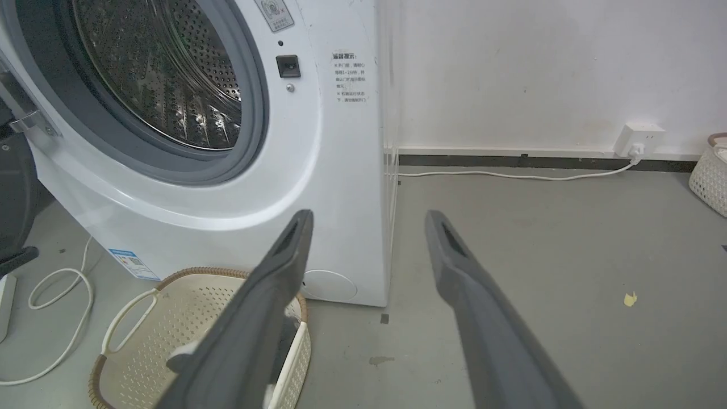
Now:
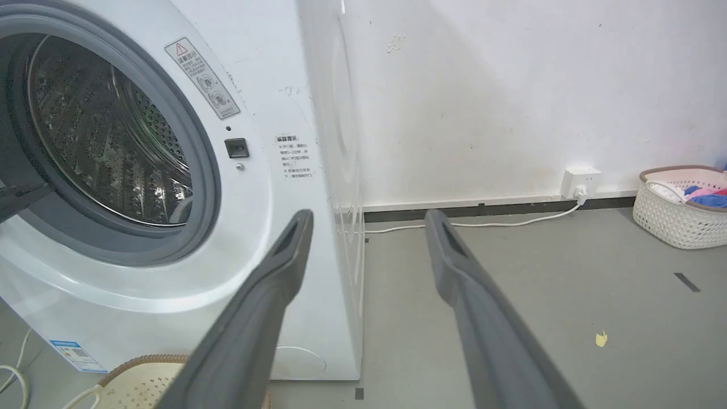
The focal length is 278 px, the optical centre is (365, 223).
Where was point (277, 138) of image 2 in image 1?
[333, 55]
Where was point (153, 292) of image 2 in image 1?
[201, 211]
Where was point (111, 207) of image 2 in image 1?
[158, 128]
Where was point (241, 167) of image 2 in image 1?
[291, 88]
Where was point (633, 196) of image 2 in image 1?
[694, 161]
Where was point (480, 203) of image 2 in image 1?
[523, 154]
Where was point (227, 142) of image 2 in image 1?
[278, 59]
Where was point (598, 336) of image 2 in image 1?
[628, 296]
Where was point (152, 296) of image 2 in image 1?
[201, 215]
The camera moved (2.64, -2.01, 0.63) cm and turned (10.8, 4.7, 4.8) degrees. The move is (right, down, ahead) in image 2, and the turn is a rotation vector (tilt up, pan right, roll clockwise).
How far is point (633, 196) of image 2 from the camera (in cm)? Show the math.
Match in image 1: (694, 161)
Lens distortion: too large to triangulate
Depth ≈ 96.9 cm
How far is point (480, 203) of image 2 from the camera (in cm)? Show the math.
Match in image 1: (523, 154)
Lens distortion: small
With the camera's turn undone = (523, 154) rotated by (-10.8, -4.7, -4.8) degrees = (486, 198)
Parallax in x = 486 - 480 = 6 px, too small to triangulate
Depth ≈ 97.3 cm
